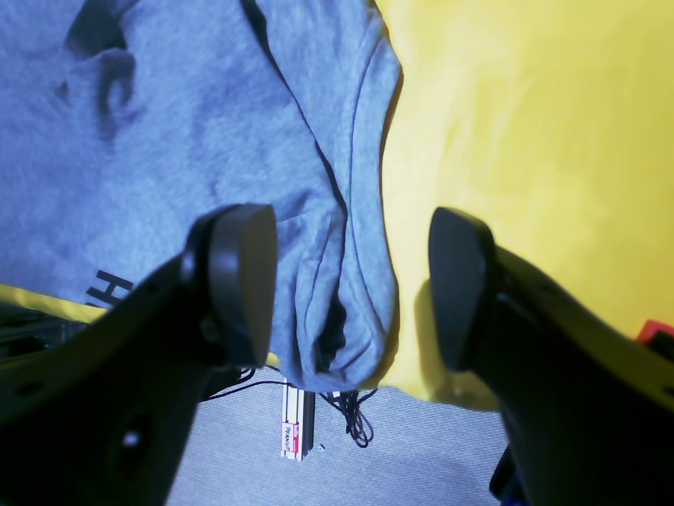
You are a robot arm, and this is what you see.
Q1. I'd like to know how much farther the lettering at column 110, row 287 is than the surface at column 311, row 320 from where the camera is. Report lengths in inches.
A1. 2.2 in farther.

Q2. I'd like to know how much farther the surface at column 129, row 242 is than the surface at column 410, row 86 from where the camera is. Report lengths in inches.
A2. 2.4 in farther.

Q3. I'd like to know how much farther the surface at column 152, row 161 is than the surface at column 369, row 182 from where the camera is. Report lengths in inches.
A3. 1.9 in farther.

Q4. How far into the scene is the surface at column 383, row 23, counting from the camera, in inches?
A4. About 9.1 in from the camera.

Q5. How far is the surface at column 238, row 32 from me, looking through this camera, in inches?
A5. Approximately 10.0 in.

